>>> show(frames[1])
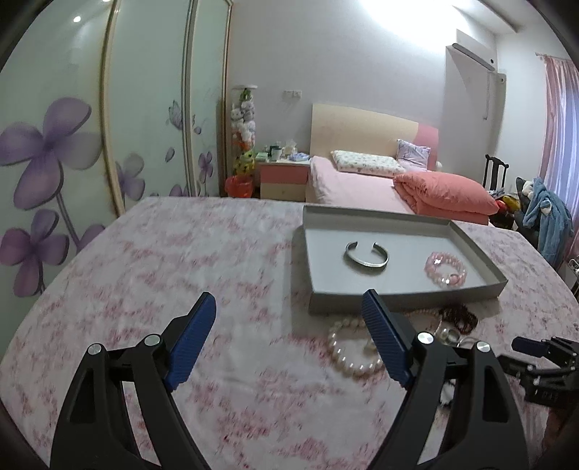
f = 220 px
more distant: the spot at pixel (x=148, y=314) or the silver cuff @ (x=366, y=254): The silver cuff @ (x=366, y=254)
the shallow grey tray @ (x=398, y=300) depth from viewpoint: 21 cm
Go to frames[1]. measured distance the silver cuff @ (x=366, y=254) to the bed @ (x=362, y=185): 135 cm
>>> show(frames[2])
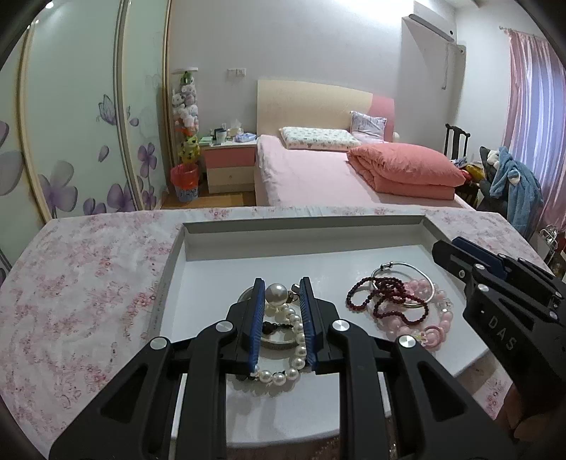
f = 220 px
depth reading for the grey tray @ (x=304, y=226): 25 cm
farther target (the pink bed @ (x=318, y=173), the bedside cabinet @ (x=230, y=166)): The bedside cabinet
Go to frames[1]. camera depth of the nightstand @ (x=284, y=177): 198 cm
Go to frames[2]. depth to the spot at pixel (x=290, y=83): 168 cm
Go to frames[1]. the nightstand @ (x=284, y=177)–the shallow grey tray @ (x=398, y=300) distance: 187 cm
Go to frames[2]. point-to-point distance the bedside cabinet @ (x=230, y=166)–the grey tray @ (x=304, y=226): 170 cm
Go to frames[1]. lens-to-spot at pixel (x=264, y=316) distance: 22 cm
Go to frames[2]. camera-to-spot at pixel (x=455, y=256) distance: 11 cm
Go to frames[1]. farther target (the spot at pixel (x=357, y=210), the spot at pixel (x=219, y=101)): The spot at pixel (x=219, y=101)
